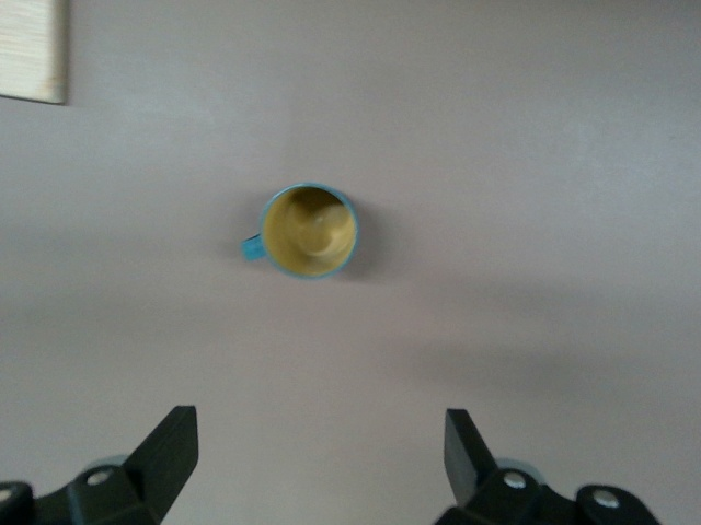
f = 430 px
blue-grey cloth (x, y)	No blue-grey cloth in this image.
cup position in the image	column 309, row 230
